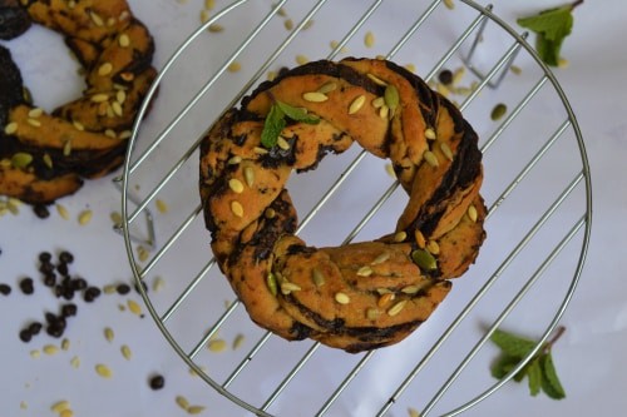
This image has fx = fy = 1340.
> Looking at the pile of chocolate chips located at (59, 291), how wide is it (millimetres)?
Probably around 45 millimetres.
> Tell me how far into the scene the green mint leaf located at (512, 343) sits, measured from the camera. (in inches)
It's roughly 27.7 inches from the lens.
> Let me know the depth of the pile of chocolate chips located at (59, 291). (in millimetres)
The depth is 710 millimetres.
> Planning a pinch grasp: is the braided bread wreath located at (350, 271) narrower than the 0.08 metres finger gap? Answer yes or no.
No
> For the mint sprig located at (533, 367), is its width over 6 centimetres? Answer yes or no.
No
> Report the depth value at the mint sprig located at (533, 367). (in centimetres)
Its depth is about 70.4 centimetres.
